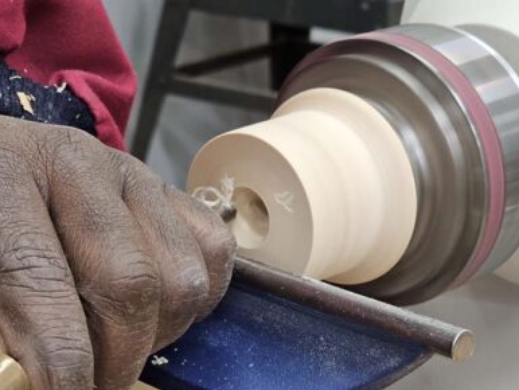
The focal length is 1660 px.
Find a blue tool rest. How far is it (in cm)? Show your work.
Position in the image: (280, 361)
Opposite edges: (145, 366), (430, 355)
Size in the image = sqrt((430 - 145)^2 + (366 - 355)^2) = 285 px
Actual size ≈ 10.1 cm
Distance from the camera = focal length * actual size / size in the image = 1660 * 10.1 / 285 = 58.8 cm
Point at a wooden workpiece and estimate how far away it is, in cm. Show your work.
Position in the image: (313, 188)
Opposite edges: (198, 153), (416, 218)
Size in the image = sqrt((416 - 198)^2 + (218 - 153)^2) = 227 px
Actual size ≈ 8.2 cm
Distance from the camera = focal length * actual size / size in the image = 1660 * 8.2 / 227 = 60.0 cm
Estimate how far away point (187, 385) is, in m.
0.580
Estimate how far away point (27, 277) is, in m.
0.527
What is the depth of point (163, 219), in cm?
56.1
